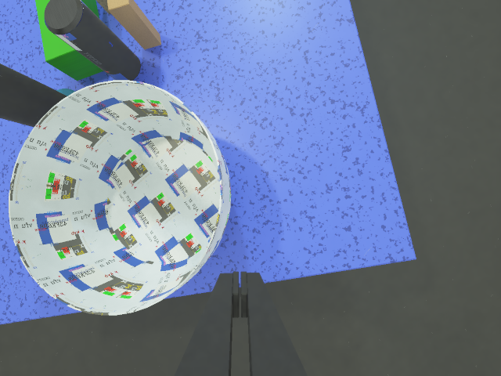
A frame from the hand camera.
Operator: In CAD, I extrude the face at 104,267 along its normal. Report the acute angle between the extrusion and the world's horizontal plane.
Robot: about 18 deg
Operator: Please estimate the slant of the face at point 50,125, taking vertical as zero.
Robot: about 1 deg
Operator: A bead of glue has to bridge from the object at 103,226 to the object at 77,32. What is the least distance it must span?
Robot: about 3.0 in
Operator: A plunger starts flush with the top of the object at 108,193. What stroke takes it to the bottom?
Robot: about 5.0 in
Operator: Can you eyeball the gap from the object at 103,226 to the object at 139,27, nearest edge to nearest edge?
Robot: about 5.0 in
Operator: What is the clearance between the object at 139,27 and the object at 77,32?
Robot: about 0.6 in
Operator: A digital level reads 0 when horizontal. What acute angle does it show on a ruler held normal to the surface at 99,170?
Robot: about 24 deg
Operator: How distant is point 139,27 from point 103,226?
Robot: about 12.0 in
